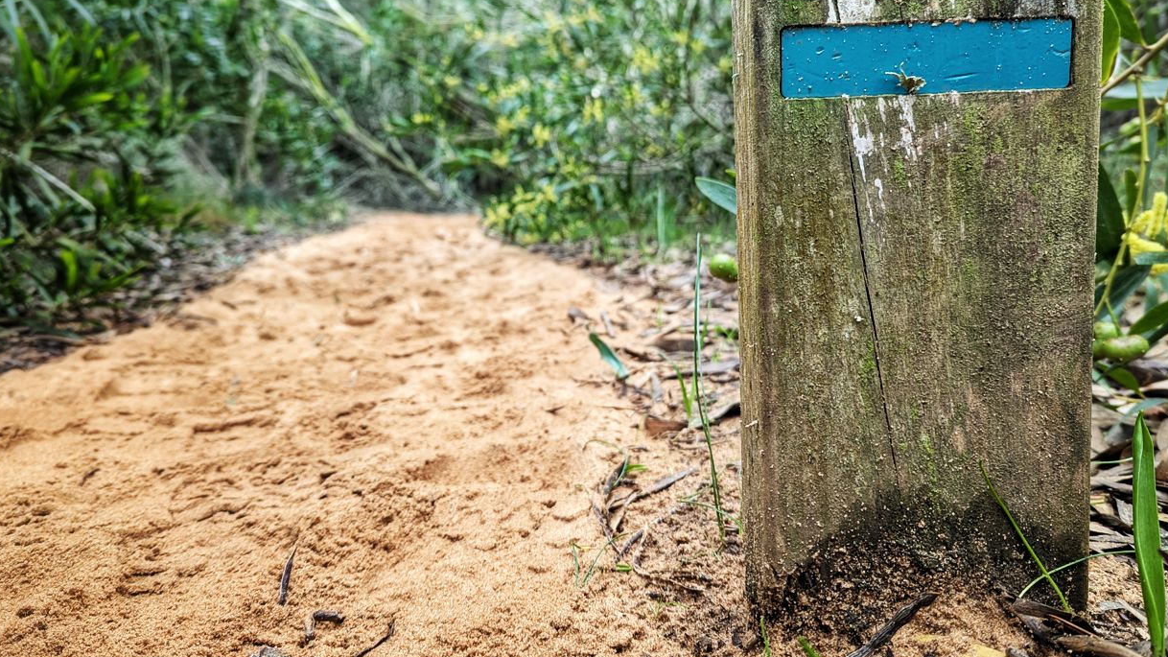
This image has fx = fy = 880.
- I want to know how far the green leaf seen at [1149, 538] is from the camera. A rough figure will do.
- 11 inches
- Let me know the depth of the blue painted marker seen at [926, 58]. A rough figure will do.
- 12 inches
- Quick one: depth of the point at [895, 237]? A rough figure will do.
- 12 inches
- Tell me the distance between the blue painted marker seen at [926, 58] and the green leaf seen at [1149, 538]. A rough figure will do.
- 7 inches
- Depth to the point at [777, 290], please. A rough figure will do.
- 12 inches
- Where along the depth axis is the point at [980, 527], counting from the camera? A rough figure will do.
- 13 inches
